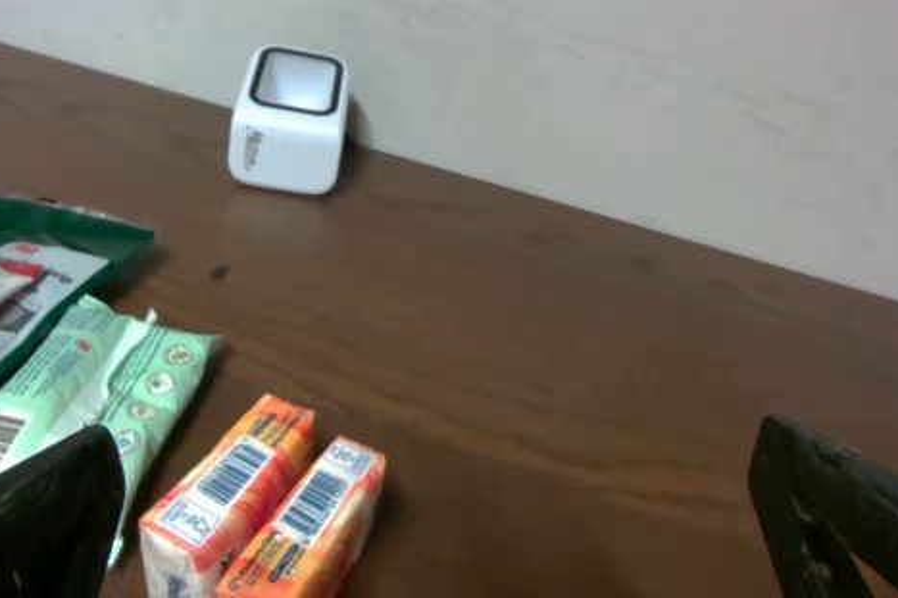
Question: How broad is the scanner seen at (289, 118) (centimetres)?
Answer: Roughly 8.6 cm

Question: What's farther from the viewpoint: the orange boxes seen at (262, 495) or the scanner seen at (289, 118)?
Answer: The scanner

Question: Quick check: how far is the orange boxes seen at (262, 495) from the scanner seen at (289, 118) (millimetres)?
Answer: Roughly 335 mm

